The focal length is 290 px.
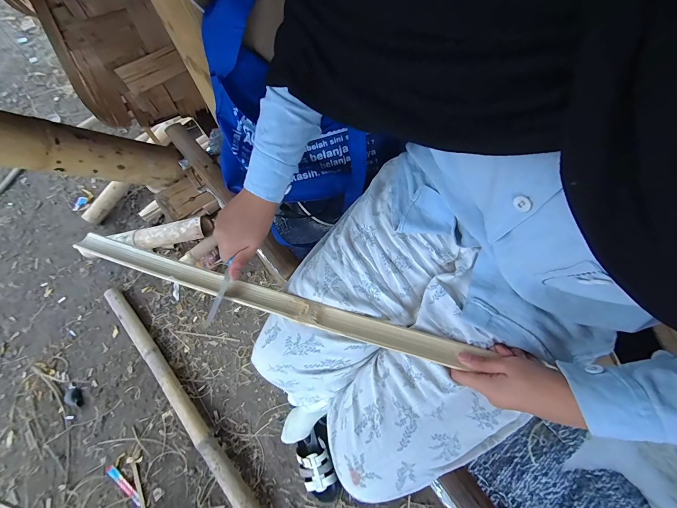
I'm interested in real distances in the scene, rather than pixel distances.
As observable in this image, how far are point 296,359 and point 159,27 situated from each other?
58.9cm

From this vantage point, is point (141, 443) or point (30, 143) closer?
point (30, 143)

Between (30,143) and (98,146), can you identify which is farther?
(98,146)

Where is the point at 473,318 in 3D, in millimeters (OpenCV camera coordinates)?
(173, 83, 375)

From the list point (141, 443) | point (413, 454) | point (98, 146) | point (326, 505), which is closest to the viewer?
point (413, 454)

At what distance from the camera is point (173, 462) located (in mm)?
963

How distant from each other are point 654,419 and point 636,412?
16mm

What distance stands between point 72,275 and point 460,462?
152.5 cm

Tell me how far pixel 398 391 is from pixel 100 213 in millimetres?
1477

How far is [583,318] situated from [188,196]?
0.666 m

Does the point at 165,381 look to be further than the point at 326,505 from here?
Yes

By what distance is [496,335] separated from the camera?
36.2 cm

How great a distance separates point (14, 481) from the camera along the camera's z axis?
95.7 centimetres

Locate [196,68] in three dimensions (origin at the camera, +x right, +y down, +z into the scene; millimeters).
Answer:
(-237, -309, 490)

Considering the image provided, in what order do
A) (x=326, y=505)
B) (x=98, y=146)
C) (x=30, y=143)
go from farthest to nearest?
(x=326, y=505)
(x=98, y=146)
(x=30, y=143)

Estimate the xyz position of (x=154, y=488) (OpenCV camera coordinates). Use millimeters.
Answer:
(-588, 751, 940)

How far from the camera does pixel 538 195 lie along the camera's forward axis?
249 millimetres

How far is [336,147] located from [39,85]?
200.9cm

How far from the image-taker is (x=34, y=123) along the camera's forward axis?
423 millimetres

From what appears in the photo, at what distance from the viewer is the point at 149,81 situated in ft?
1.742

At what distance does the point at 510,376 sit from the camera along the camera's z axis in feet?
1.053

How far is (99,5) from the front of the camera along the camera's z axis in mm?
440

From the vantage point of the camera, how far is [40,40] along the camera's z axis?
1.646 meters
